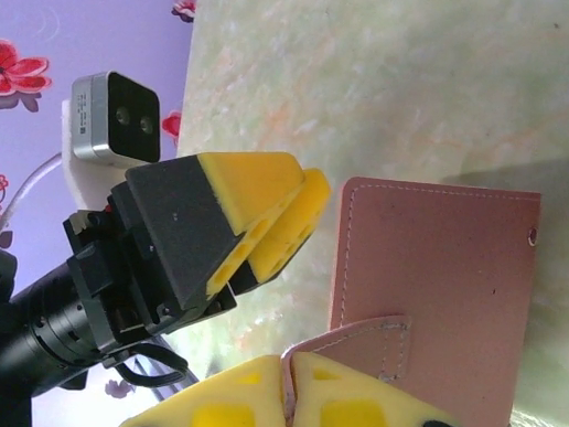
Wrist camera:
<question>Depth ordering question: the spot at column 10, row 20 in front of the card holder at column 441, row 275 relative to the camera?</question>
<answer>no</answer>
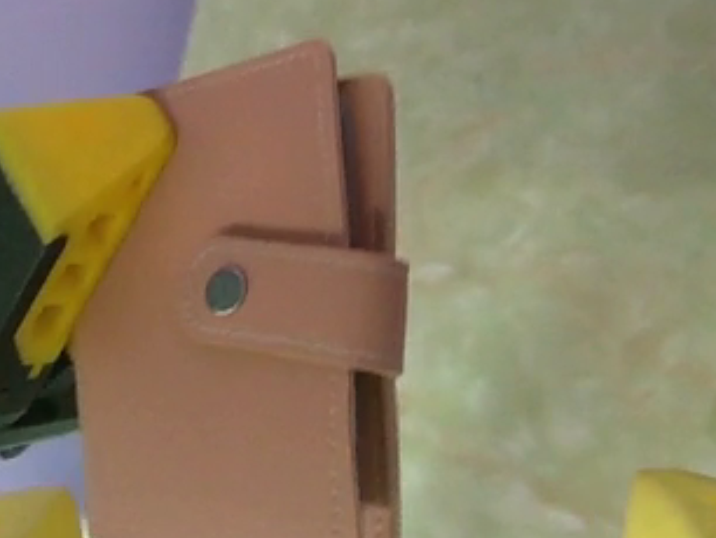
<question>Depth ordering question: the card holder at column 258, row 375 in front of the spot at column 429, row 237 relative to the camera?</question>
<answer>yes</answer>
